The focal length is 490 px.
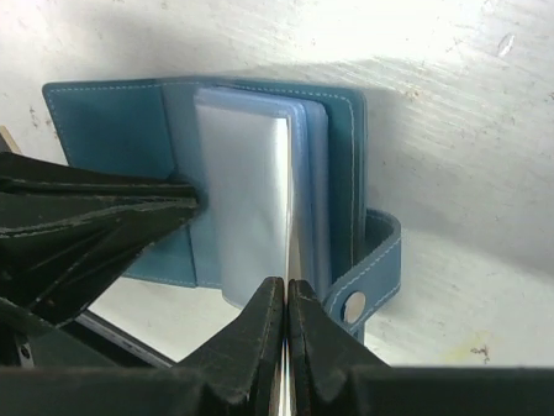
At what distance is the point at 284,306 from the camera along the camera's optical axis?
0.396ft

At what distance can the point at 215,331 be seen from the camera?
0.261 metres

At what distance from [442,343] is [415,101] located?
0.099 m

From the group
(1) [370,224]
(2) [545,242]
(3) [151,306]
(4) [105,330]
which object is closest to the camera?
(2) [545,242]

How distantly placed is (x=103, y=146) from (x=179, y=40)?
0.218ft

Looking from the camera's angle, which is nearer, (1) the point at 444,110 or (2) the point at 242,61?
(1) the point at 444,110

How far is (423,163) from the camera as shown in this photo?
17.2cm

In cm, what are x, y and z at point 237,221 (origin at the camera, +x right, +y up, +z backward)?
(-1.6, -0.6, -20.3)

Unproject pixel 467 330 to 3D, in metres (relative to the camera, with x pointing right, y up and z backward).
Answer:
(0.076, -0.049, -0.188)

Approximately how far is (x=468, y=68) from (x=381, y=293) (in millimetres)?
80

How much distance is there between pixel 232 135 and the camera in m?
0.188

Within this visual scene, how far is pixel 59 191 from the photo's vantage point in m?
0.184

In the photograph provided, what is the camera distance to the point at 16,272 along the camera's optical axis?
18.4 cm

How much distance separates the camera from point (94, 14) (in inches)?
8.51

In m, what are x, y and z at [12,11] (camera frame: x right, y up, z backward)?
(-0.127, 0.094, -0.239)

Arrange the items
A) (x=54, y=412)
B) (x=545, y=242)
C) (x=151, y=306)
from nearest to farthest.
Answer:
(x=54, y=412) → (x=545, y=242) → (x=151, y=306)

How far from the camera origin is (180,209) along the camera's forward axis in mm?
210

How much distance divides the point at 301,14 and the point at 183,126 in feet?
0.239

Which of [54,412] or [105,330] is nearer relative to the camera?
[54,412]

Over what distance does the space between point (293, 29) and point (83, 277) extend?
0.434 feet

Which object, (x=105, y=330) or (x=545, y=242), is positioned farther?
(x=105, y=330)

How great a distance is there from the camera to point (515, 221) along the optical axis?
164mm

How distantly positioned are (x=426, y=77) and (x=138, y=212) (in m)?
0.121
